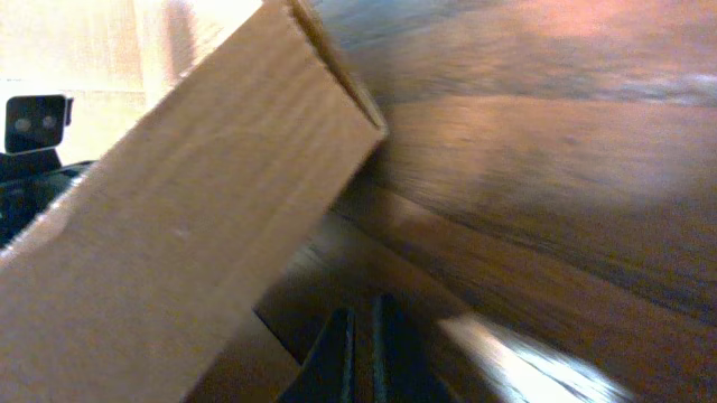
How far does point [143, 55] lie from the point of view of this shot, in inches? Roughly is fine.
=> approx. 27 inches
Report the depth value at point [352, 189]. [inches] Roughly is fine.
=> approx. 4 inches
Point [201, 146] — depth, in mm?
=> approx. 61 millimetres
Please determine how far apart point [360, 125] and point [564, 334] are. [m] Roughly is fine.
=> approx. 0.05 metres
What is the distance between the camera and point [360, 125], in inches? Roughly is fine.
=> approx. 3 inches
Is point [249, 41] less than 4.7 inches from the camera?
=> yes
